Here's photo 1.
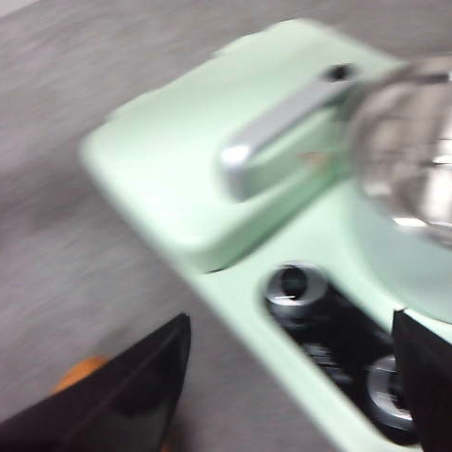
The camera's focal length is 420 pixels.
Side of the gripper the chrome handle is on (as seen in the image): right
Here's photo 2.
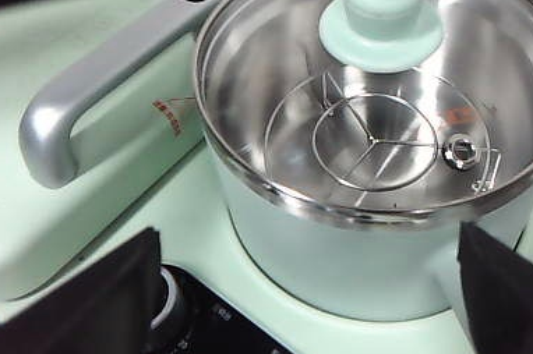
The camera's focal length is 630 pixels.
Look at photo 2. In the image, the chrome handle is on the left.
